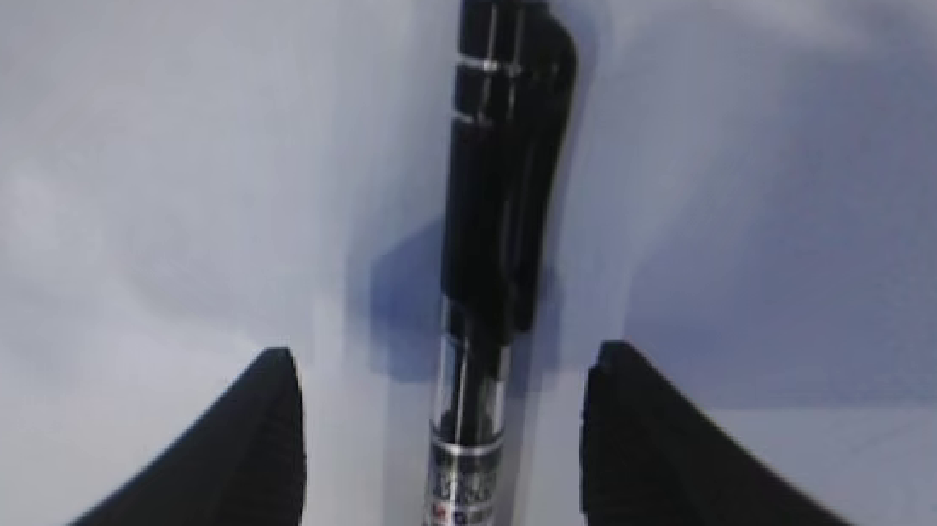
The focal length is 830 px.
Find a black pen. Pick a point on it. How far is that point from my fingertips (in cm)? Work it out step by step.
Where the fingertips would meet: at (436, 369), depth ≈ 12.1 cm
Black pen: at (518, 57), depth ≈ 10.7 cm
Ahead = object depth - fingertip depth = 10.7 - 12.1 = -1.4 cm
Right of the fingertips ≈ 1.1 cm
Down from the fingertips ≈ -4.3 cm
Total distance = √(ahead² + right² + down²) = √((-1.4)² + 1.1² + (-4.3)²) = 4.7 cm
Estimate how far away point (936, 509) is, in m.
0.129
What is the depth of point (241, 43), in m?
0.122
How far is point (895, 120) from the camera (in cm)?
11.1
